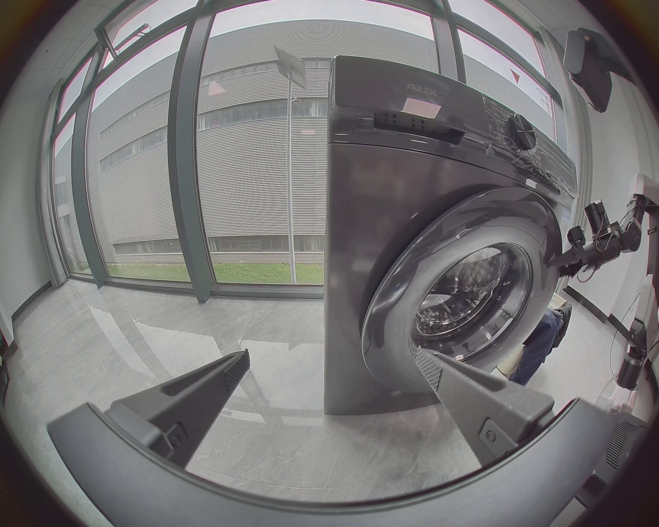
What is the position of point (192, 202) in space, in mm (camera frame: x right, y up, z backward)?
(-781, 348, -837)

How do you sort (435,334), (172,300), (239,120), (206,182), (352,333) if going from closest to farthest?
(352,333) < (435,334) < (239,120) < (206,182) < (172,300)

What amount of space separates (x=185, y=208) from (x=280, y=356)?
36.10 inches

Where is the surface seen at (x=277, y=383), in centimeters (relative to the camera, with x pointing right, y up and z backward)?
(-19.4, -45.9, -58.6)

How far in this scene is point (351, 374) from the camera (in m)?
0.35

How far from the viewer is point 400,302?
23.8 centimetres

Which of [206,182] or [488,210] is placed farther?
[206,182]

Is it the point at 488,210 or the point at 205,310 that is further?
the point at 205,310

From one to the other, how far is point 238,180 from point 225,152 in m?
0.18

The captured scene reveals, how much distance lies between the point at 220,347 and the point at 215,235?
661 millimetres

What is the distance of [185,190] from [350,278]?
1049mm

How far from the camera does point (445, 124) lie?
15.5cm

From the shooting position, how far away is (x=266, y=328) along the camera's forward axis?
85.1cm

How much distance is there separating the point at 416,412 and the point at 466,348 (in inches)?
13.27

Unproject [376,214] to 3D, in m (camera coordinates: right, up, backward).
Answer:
(0.059, 0.061, -0.215)

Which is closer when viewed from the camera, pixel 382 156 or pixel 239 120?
pixel 382 156

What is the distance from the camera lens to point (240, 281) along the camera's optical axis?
44.48 inches

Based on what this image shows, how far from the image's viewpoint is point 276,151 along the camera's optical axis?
81.2 cm

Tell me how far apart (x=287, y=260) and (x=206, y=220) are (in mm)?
572

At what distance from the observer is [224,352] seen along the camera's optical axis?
693 mm

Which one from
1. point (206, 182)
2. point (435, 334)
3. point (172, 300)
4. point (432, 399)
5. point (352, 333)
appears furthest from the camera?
point (172, 300)

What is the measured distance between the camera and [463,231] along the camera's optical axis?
19.4 cm

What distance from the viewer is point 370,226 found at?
8.73 inches
